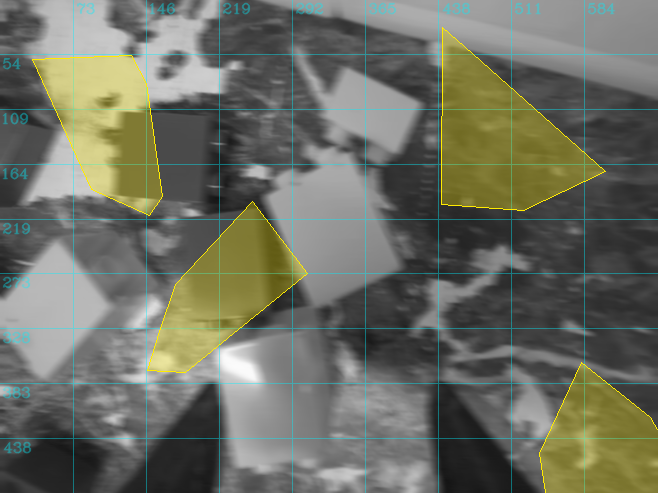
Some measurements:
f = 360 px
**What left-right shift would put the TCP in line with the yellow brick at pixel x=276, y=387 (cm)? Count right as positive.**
-1.5

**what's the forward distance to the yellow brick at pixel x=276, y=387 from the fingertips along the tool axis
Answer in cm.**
1.7

